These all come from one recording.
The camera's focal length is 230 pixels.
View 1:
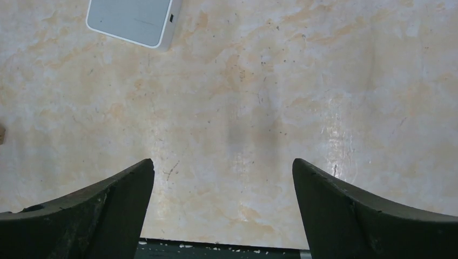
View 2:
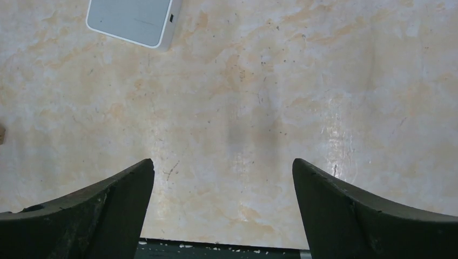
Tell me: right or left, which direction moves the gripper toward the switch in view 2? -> left
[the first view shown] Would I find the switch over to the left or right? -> left
